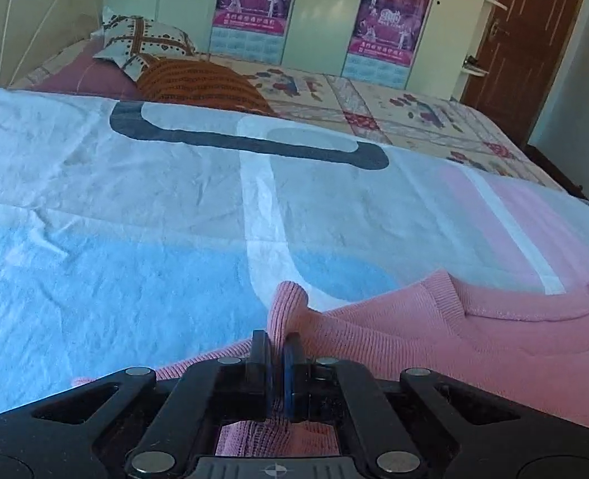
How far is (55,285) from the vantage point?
0.183 meters

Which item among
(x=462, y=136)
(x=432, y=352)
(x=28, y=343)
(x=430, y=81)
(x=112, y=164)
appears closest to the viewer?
(x=28, y=343)

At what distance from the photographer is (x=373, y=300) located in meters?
0.226

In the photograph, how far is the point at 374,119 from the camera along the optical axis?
1.413 m

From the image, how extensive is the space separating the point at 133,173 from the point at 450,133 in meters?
1.479

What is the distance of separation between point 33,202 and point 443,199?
1.055 feet

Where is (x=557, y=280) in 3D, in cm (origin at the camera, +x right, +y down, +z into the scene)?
(22.3, 3.4, 30.3)

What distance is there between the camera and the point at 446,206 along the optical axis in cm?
34.7

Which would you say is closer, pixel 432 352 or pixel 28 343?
pixel 28 343

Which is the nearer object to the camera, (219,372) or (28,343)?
(219,372)

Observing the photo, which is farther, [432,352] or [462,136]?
[462,136]

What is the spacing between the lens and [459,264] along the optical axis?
28.4 centimetres

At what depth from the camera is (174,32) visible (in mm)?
1355

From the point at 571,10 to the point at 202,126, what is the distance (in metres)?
3.686

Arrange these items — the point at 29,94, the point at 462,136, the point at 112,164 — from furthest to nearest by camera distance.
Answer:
the point at 462,136 → the point at 29,94 → the point at 112,164

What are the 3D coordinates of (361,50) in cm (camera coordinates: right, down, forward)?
(38.9, -107.2, 219.7)

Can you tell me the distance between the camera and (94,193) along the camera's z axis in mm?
245

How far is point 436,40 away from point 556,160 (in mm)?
1682

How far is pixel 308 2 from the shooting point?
199.5 cm

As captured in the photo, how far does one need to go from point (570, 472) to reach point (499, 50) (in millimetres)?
3436

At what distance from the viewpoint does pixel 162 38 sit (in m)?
1.274

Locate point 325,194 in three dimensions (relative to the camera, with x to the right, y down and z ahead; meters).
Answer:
(0.023, -0.033, 0.310)

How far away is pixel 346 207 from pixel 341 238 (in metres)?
0.039
